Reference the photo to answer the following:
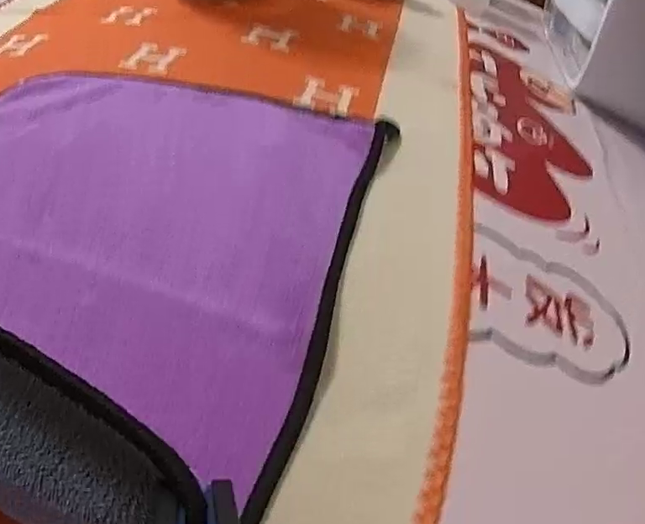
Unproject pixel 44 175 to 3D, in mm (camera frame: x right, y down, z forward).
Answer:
(-161, -58, 272)

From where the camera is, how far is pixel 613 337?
0.281 m

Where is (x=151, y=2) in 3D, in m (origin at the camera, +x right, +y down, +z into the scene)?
(-0.164, -0.293, 0.491)

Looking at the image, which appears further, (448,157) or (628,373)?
(448,157)

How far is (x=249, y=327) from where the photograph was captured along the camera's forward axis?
0.736ft

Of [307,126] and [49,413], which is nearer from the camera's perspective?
[49,413]

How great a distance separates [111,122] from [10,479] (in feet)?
0.866

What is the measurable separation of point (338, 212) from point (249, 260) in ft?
0.208

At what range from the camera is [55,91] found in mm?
337

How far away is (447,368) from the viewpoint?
0.237 metres

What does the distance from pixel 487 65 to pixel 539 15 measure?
1.251ft

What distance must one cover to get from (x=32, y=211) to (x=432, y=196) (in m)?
0.239

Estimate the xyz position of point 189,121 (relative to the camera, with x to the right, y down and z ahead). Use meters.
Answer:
(-0.083, -0.095, 0.325)

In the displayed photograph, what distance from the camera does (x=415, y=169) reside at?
338 millimetres

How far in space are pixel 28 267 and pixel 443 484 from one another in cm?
22.0

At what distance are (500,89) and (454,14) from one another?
0.209 meters

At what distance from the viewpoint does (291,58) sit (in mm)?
422

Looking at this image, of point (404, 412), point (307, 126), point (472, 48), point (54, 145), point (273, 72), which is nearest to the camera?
point (404, 412)

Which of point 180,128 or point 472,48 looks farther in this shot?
point 472,48

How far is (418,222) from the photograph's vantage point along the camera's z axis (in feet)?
0.990

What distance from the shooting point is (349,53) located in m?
0.448

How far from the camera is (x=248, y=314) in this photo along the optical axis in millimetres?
229

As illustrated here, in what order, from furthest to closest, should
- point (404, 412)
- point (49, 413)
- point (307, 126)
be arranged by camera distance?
point (307, 126) → point (404, 412) → point (49, 413)
